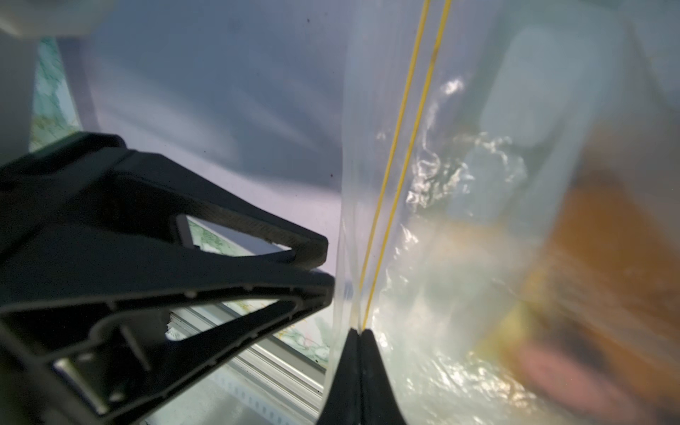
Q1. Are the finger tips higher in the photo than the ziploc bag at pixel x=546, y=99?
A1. No.

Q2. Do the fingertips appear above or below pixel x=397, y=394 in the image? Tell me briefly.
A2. In the image, the fingertips are above pixel x=397, y=394.

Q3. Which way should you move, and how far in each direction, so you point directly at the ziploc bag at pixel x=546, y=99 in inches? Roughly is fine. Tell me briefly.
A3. 3 inches right and 3 inches up, then it's aligned.

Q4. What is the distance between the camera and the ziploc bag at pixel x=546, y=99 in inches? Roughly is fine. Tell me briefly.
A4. Roughly 3 inches.

